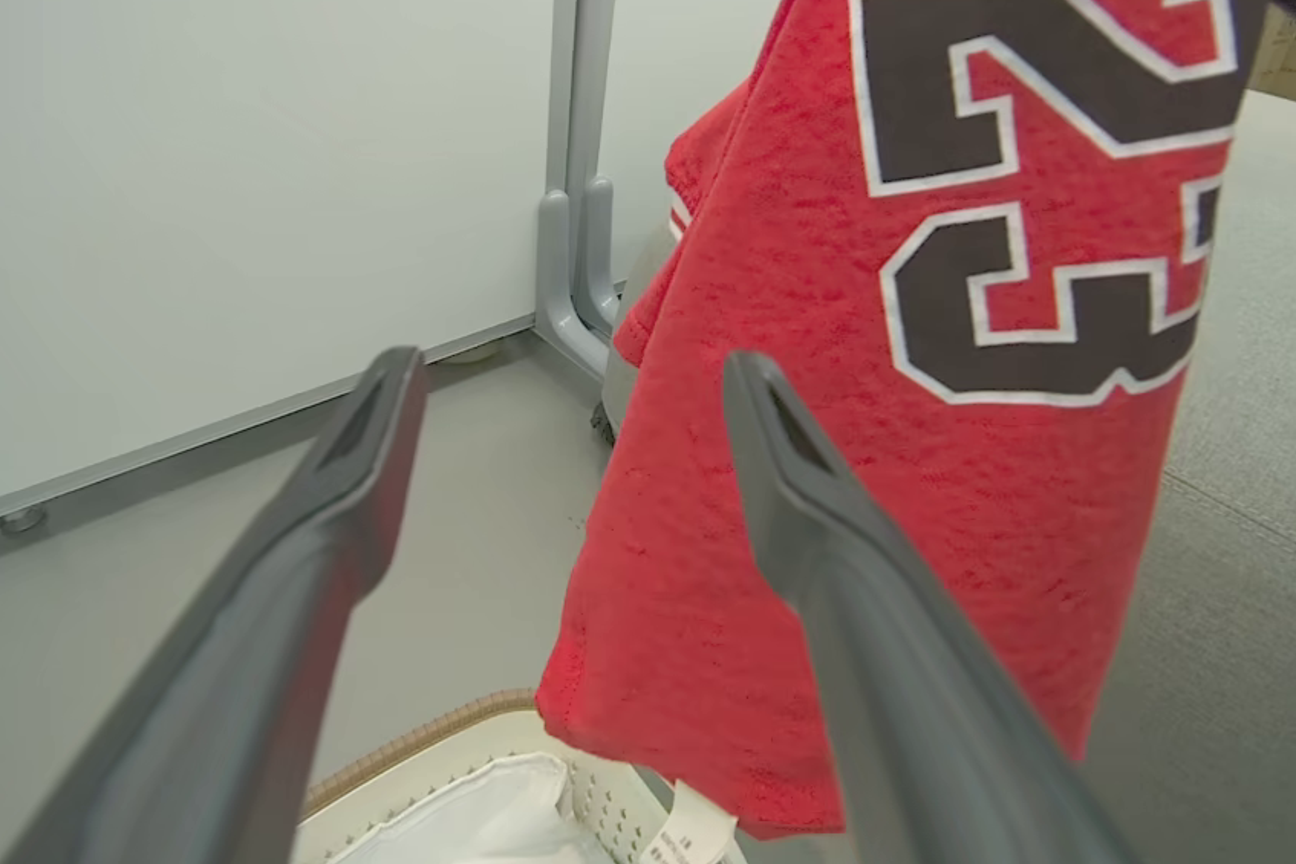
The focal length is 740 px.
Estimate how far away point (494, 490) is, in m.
0.81
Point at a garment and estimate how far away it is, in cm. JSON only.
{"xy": [943, 182], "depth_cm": 16.5}
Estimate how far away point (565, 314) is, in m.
0.93
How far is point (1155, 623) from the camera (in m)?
0.38
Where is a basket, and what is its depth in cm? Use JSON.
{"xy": [494, 728], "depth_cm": 47.1}
